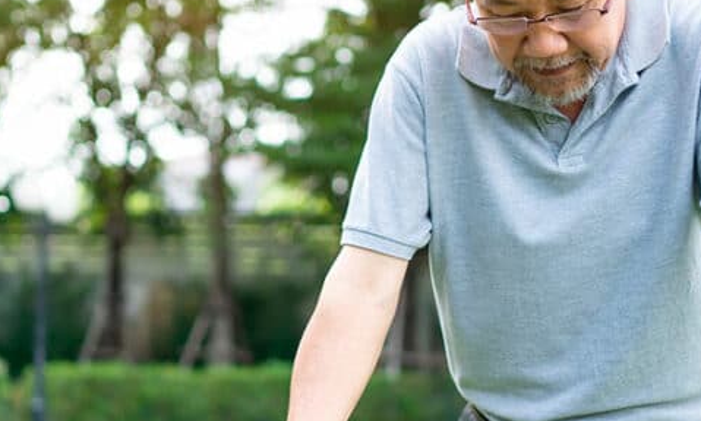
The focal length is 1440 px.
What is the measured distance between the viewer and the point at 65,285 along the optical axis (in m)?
19.0

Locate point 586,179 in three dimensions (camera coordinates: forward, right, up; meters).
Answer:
(1.81, 0.29, 0.04)

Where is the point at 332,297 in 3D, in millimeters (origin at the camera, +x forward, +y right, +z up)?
(1822, -22, -110)

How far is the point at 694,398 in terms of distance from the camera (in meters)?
1.86

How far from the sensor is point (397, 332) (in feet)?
53.7

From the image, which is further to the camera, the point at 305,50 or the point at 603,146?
the point at 305,50

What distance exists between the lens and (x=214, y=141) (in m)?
16.8

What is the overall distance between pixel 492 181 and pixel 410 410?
13274 millimetres

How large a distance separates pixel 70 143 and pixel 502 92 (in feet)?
53.0

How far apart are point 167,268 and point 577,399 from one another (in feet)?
56.7

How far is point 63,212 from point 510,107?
1144 cm

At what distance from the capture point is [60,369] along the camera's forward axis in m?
15.1

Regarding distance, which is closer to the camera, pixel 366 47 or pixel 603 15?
pixel 603 15

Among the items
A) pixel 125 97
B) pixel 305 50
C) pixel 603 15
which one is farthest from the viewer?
pixel 125 97

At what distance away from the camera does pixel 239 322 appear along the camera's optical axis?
17.9 meters

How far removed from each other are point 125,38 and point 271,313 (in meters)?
3.95

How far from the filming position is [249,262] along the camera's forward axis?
1841 centimetres

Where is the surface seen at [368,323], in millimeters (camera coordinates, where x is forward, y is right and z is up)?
(1821, 22, -144)

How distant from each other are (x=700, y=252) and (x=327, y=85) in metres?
11.9

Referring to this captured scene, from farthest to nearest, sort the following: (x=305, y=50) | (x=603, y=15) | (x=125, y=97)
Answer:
(x=125, y=97) → (x=305, y=50) → (x=603, y=15)

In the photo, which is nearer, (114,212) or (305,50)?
(305,50)

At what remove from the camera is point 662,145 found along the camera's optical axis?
1.80 meters

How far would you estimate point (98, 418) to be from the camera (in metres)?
15.0
